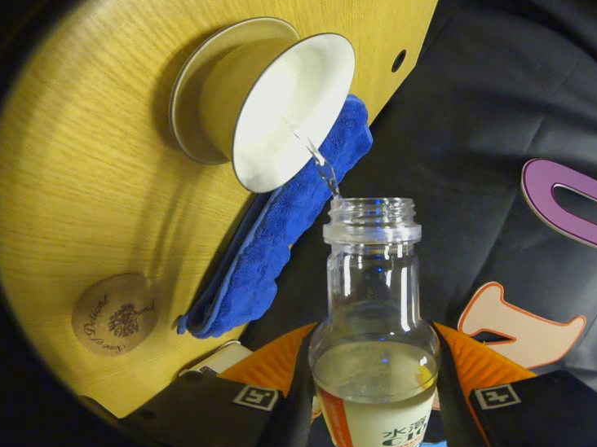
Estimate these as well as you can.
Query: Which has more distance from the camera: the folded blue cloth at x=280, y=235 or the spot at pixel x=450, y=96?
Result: spot at pixel x=450, y=96
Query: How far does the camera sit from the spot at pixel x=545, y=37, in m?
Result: 0.24
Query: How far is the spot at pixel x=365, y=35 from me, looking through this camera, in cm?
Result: 22
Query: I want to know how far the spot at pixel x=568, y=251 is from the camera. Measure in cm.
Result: 33
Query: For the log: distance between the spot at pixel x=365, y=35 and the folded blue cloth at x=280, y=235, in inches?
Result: 11
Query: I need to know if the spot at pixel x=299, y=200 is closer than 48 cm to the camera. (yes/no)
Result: yes
